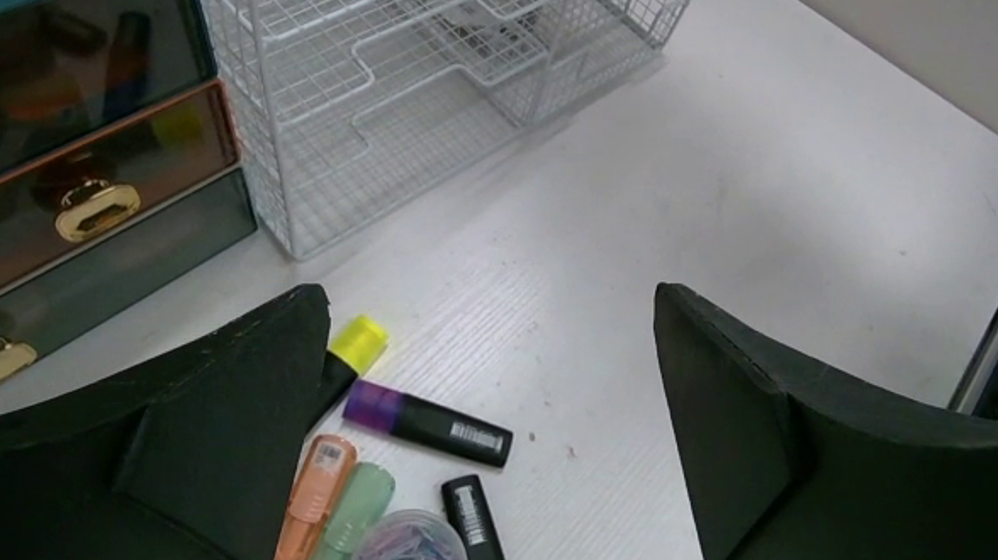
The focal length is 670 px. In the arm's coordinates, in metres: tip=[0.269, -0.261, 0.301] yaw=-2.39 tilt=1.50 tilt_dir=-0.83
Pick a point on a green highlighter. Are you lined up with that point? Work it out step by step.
Green highlighter: at (479, 547)
Going straight down, the gripper lands at: (427, 514)
Error right in the image ~ 0.031 m
Error up in the image ~ -0.009 m
Image right, in the arm's axes = (cos(yaw), sin(yaw)) = (cos(-2.39), sin(-2.39)) = (-0.731, -0.683)
Image up, in the arm's axes = (-sin(yaw), cos(yaw)) = (0.683, -0.731)
Move = error right * image right + error up * image up = 0.031 * (-0.731, -0.683) + (-0.009) * (0.683, -0.731) = (-0.029, -0.015) m
Target = tip + move = (0.269, -0.261) + (-0.029, -0.015) = (0.240, -0.276) m
Distance to move = sqrt((-0.029)**2 + (-0.015)**2) = 0.033 m
Lined up (within 0.02 m)? 0.033 >= 0.02, so no
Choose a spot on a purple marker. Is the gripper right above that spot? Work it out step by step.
Purple marker: at (425, 423)
Going straight down, the gripper lands at: (427, 514)
Error right in the image ~ -0.004 m
Error up in the image ~ 0.060 m
Image right, in the arm's axes = (cos(yaw), sin(yaw)) = (cos(-2.39), sin(-2.39)) = (-0.731, -0.683)
Image up, in the arm's axes = (-sin(yaw), cos(yaw)) = (0.683, -0.731)
Move = error right * image right + error up * image up = -0.004 * (-0.731, -0.683) + 0.060 * (0.683, -0.731) = (0.044, -0.041) m
Target = tip + move = (0.269, -0.261) + (0.044, -0.041) = (0.313, -0.302) m
Distance to move = sqrt(0.044**2 + (-0.041)**2) = 0.060 m
Lined up (within 0.02 m)? 0.060 >= 0.02, so no
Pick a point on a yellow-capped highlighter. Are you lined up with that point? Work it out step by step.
Yellow-capped highlighter: at (358, 347)
Going straight down, the gripper lands at: (427, 514)
Error right in the image ~ -0.050 m
Error up in the image ~ 0.105 m
Image right, in the arm's axes = (cos(yaw), sin(yaw)) = (cos(-2.39), sin(-2.39)) = (-0.731, -0.683)
Image up, in the arm's axes = (-sin(yaw), cos(yaw)) = (0.683, -0.731)
Move = error right * image right + error up * image up = -0.050 * (-0.731, -0.683) + 0.105 * (0.683, -0.731) = (0.108, -0.043) m
Target = tip + move = (0.269, -0.261) + (0.108, -0.043) = (0.377, -0.304) m
Distance to move = sqrt(0.108**2 + (-0.043)**2) = 0.116 m
Lined up (within 0.02 m)? 0.116 >= 0.02, so no
